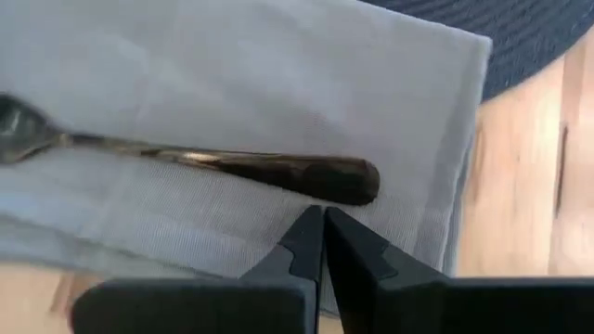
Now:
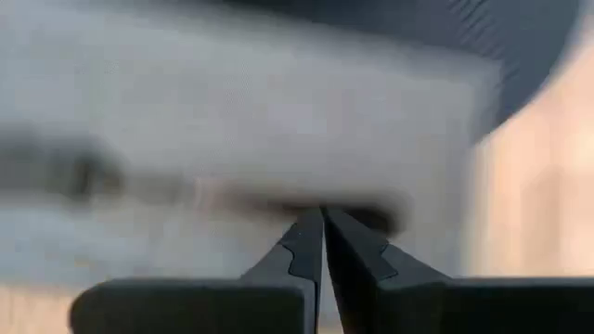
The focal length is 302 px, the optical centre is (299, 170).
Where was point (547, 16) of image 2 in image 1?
out of view
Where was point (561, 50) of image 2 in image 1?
out of view
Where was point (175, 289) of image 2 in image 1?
on the gripper
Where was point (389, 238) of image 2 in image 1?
moved
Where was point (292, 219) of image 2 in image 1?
moved
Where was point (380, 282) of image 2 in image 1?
on the gripper
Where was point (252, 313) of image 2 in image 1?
on the gripper
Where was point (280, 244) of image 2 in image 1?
on the gripper
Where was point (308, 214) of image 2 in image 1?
on the gripper
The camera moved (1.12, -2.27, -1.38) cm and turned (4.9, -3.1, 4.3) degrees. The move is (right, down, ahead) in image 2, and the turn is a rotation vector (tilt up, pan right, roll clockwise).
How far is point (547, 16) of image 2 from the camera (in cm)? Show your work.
Match in image 1: out of view, so can't triangulate
Depth ≈ 15.0 cm
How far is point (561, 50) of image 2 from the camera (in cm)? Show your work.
Match in image 1: out of view, so can't triangulate
Depth ≈ 14.9 cm
